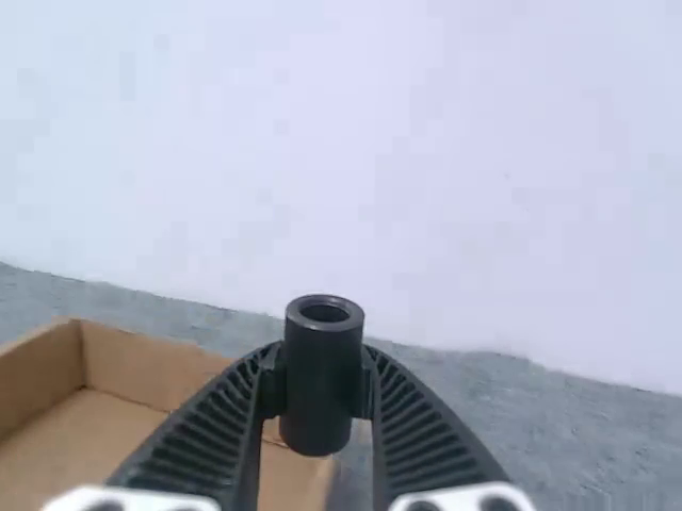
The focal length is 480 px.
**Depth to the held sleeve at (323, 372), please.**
10.8 centimeters

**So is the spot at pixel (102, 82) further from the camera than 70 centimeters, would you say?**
no

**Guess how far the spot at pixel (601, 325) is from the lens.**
38.9 centimeters

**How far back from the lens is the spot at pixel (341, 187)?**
37.1 centimeters

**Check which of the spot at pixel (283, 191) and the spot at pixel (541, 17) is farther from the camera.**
the spot at pixel (283, 191)

